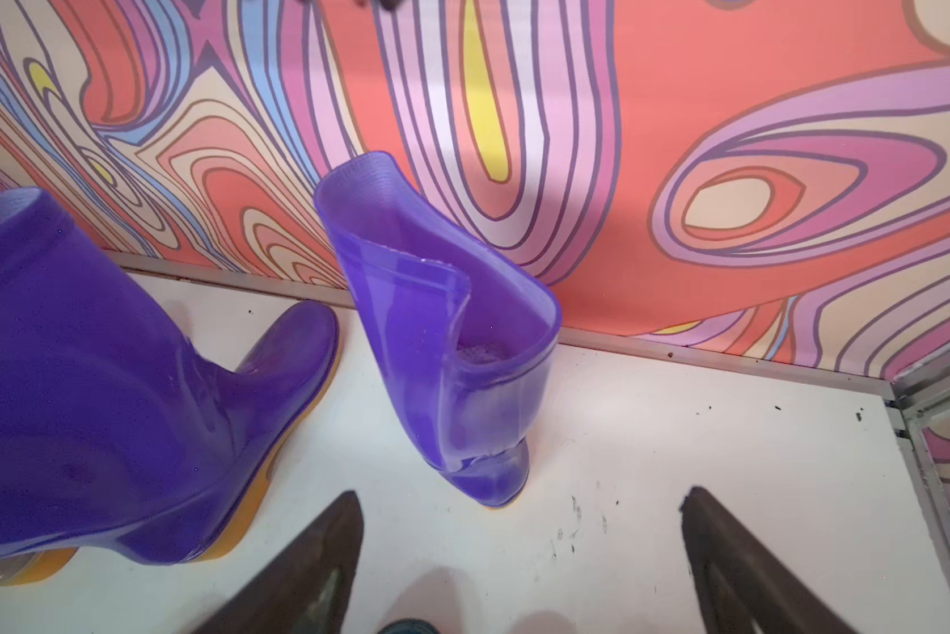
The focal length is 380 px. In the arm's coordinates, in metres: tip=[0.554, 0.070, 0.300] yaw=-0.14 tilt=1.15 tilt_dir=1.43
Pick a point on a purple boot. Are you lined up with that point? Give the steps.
Purple boot: pixel (142, 436)
Where the gripper would land, going straight down: (529, 592)
Error right in the picture ≈ -0.253 m
Error up in the picture ≈ 0.066 m
Picture right, in the arm's axes = (cos(yaw), sin(yaw)) = (cos(-0.14), sin(-0.14)) = (0.990, -0.140)
Picture up, in the arm's axes = (-sin(yaw), cos(yaw)) = (0.140, 0.990)
Move = error right × picture right + error up × picture up = -0.253 × (0.990, -0.140) + 0.066 × (0.140, 0.990) = (-0.241, 0.101) m
New position = tip + move = (0.554, 0.070) + (-0.241, 0.101) = (0.313, 0.171) m
Length of the move = √((-0.241)² + 0.101²) = 0.261 m
Lined up (within 0.02 m)? 0.261 ≥ 0.02, so no
